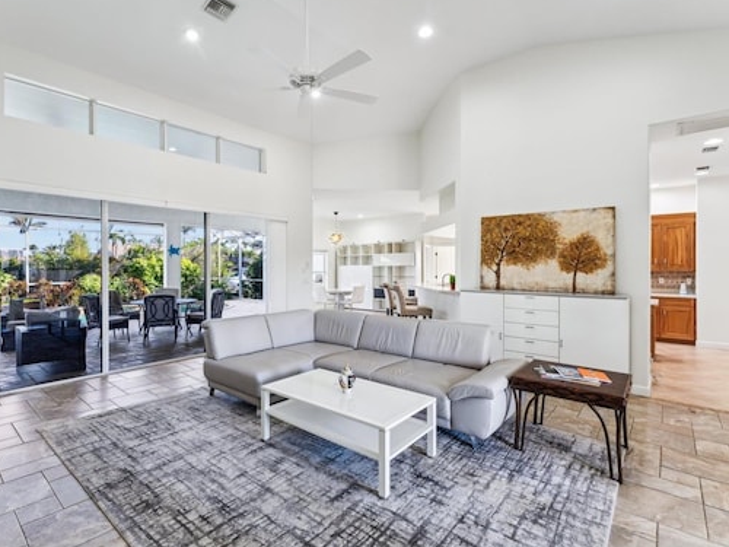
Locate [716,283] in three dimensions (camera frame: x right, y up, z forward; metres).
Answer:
(5.85, -0.16, 7.05)

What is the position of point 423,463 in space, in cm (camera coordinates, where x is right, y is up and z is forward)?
(40, -131, 277)

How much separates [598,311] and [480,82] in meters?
3.27

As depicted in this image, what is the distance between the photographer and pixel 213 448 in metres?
2.89

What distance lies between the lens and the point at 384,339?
14.0 feet

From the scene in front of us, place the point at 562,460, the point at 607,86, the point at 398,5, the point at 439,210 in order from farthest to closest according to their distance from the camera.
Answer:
the point at 439,210 → the point at 607,86 → the point at 398,5 → the point at 562,460

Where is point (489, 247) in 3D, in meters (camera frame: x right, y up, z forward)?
(1.63, 0.36, 5.31)

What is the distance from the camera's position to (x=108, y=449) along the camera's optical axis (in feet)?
9.20

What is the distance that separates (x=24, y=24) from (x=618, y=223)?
6.59 meters

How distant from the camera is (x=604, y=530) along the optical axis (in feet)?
7.15

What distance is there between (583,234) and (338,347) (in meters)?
3.13

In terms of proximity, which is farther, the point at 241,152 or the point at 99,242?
the point at 241,152

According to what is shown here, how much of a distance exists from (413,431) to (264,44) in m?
4.43

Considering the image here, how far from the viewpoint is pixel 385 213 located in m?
11.5

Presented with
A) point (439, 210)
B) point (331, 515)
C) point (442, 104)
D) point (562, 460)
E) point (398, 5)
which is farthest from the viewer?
point (439, 210)

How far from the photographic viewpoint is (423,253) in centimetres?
1093

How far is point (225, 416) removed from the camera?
3504 mm

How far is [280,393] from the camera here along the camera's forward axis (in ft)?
9.52

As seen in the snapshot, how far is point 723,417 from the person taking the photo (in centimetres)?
386

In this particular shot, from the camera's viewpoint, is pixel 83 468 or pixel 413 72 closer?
pixel 83 468

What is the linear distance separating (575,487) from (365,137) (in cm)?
648

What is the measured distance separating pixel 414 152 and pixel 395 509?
21.1 feet

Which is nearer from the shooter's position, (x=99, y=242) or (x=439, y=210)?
(x=99, y=242)
